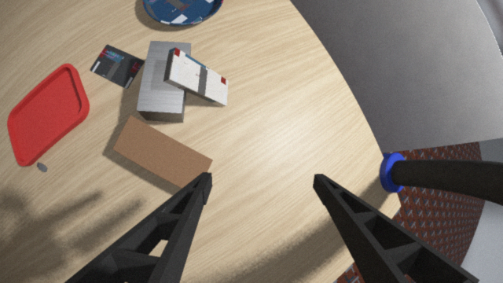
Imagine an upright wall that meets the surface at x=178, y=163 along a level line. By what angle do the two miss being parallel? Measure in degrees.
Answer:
about 90°
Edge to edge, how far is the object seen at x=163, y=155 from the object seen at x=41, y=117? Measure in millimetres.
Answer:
about 83 millimeters
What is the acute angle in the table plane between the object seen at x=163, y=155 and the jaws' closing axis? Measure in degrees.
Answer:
about 25°
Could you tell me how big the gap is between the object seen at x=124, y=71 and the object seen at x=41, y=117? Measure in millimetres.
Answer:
about 21 millimeters
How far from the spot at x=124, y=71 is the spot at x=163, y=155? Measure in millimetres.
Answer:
about 159 millimeters
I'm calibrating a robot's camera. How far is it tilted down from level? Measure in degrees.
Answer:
about 73°
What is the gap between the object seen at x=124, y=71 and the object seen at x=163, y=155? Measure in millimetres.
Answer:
about 56 millimeters
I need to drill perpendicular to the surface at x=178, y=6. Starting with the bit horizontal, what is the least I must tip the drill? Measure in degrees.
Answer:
about 90°
